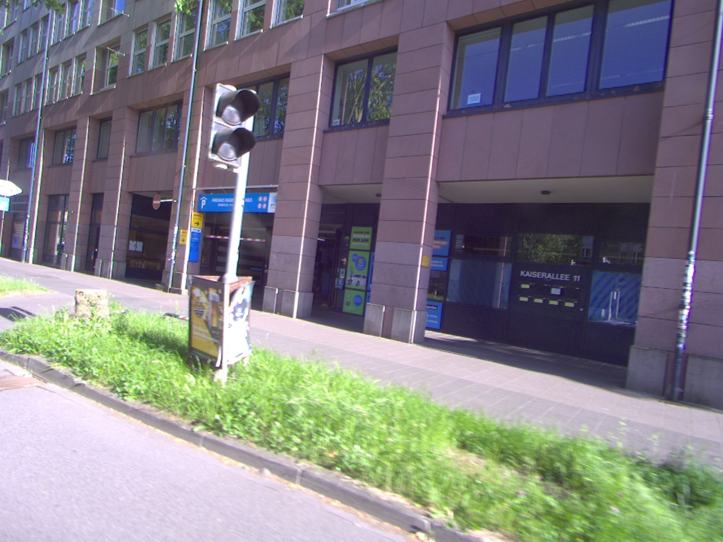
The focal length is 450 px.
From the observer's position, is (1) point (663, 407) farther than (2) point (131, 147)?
No

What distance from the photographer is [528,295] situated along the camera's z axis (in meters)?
11.9

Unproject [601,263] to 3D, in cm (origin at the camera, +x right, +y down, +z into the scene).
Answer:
(578, -18, 1096)

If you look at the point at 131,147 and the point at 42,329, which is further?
the point at 131,147

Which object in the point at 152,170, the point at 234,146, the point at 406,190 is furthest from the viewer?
the point at 152,170

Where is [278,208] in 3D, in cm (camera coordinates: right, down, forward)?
(-247, -179, 1324)

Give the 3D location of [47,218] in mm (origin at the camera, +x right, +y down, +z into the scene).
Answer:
(-17955, -2895, 25051)

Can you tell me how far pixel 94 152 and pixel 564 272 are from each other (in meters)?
21.7

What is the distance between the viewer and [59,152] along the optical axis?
83.2 ft

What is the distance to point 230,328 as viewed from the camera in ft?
15.0

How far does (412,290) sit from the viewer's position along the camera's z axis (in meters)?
10.4

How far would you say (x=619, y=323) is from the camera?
35.0 feet

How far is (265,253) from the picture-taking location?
19921mm

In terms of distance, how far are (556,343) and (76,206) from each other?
862 inches

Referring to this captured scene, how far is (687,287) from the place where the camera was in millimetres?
7383

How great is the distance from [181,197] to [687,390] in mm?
15436

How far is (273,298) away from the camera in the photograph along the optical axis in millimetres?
13038

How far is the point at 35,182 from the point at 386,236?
2397cm

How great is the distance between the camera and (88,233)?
855 inches

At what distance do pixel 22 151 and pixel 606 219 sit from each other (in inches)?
1322

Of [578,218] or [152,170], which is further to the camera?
[152,170]

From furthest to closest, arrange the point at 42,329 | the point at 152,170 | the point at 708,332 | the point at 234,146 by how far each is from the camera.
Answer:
the point at 152,170, the point at 708,332, the point at 42,329, the point at 234,146

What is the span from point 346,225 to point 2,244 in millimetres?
25617
